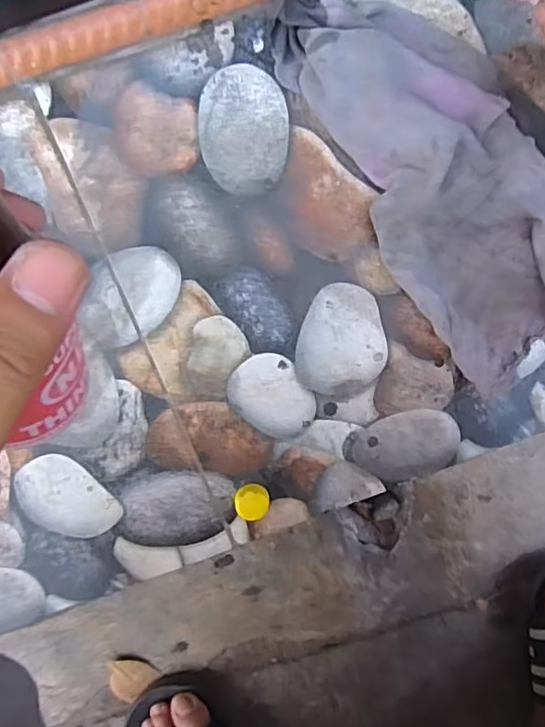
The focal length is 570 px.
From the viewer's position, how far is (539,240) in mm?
466

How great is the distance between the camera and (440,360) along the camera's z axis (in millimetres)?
493

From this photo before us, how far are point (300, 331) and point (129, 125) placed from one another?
194 millimetres

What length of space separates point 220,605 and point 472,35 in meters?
0.524

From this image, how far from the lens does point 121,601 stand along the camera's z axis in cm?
52.5

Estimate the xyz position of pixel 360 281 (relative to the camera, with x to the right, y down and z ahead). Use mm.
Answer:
(75, -63, 477)

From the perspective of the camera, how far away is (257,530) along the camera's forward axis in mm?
517

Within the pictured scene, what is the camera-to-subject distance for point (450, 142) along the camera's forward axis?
422 mm

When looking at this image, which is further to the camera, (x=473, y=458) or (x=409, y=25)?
(x=473, y=458)

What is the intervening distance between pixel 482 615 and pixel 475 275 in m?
0.340

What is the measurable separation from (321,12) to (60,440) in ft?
1.236

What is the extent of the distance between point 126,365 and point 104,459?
0.085 m

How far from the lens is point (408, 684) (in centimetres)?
55.7

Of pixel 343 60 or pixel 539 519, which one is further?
pixel 539 519

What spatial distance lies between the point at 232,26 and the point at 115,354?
254 mm

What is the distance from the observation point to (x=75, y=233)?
457mm

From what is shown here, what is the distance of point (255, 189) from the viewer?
0.459 metres

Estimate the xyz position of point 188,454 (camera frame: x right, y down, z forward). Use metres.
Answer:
(-0.071, 0.084, 0.499)

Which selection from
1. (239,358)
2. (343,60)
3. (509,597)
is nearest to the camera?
(343,60)

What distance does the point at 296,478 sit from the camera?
0.509 metres

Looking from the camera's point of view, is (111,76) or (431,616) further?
(431,616)

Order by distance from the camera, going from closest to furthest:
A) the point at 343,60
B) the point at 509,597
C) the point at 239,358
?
the point at 343,60
the point at 239,358
the point at 509,597

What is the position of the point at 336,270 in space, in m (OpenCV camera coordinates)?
(0.054, -0.071, 0.474)
